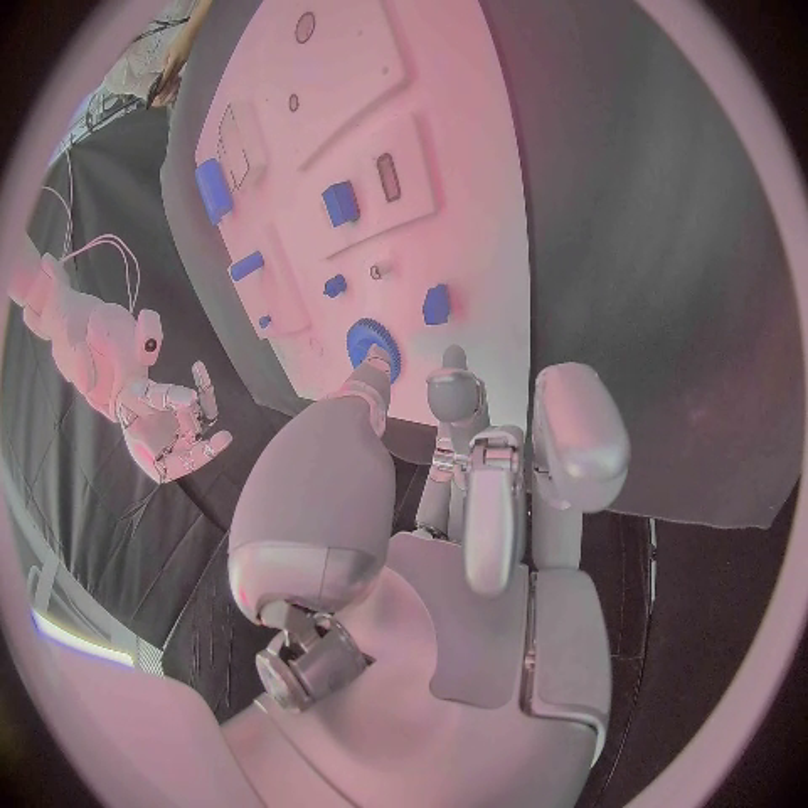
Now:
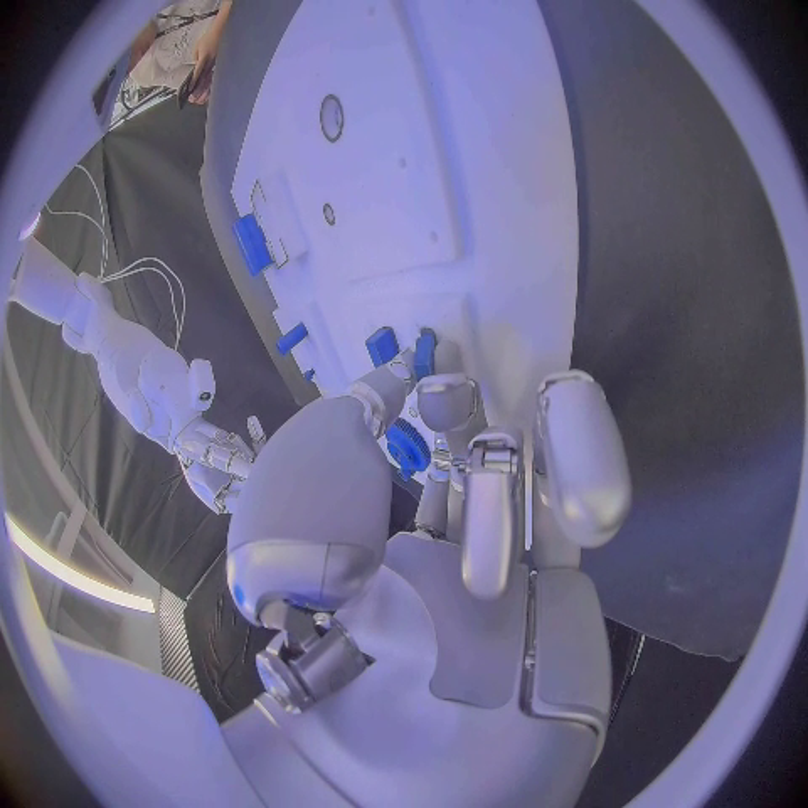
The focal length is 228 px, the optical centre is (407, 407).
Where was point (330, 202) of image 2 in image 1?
[296, 92]
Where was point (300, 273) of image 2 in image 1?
[258, 197]
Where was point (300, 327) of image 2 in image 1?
[256, 255]
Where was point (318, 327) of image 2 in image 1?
[275, 247]
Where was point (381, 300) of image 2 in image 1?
[339, 161]
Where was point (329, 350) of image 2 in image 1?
[285, 273]
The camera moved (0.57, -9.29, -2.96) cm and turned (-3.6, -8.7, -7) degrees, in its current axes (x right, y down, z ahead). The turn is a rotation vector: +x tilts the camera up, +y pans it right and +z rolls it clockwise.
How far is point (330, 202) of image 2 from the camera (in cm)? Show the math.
Same point in image 1: (296, 92)
Lens distortion: too large to triangulate
Depth by eye ≈ 12.1 cm
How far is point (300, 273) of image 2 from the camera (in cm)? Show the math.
Same point in image 1: (258, 197)
Lens distortion: too large to triangulate
Depth by eye ≈ 21.0 cm
